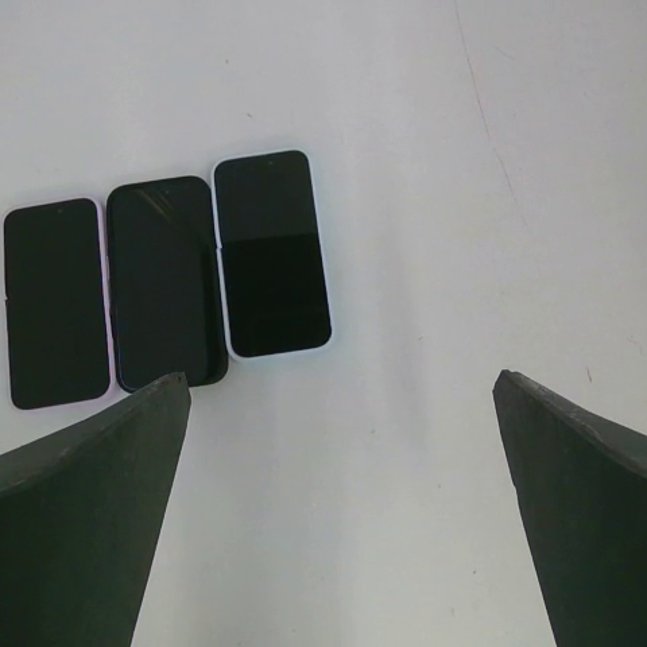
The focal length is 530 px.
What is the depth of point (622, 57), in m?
0.411
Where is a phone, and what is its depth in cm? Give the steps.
Location: (54, 282)
Endpoints: (49, 204), (61, 403)
Span in the image = √((61 - 49)² + (403 - 204)²) = 199 px
True span ≈ 14.5 cm
Distance = focal length · true span / span in the image = 530 · 14.5 / 199 = 38.6 cm
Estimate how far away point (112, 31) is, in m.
0.421
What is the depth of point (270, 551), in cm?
34.1
